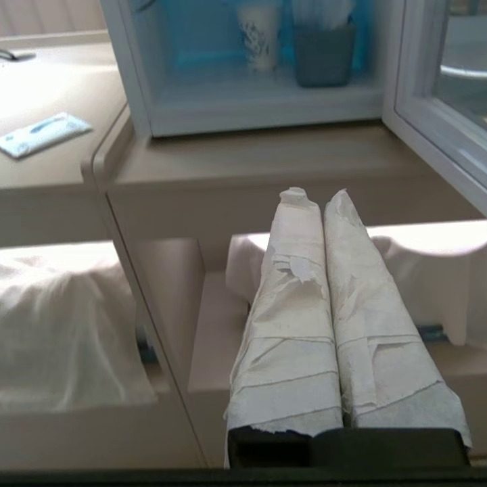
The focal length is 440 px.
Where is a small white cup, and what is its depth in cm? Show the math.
Location: (261, 63)
Opposite edges: (243, 35), (279, 35)
Size in pixels = 279 - 243 = 36 px
Actual size ≈ 5.2 cm
Distance = focal length * actual size / size in pixels = 440 * 5.2 / 36 = 63.6 cm
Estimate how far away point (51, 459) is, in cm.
100.3
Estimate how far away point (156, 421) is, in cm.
94.5
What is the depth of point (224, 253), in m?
1.098
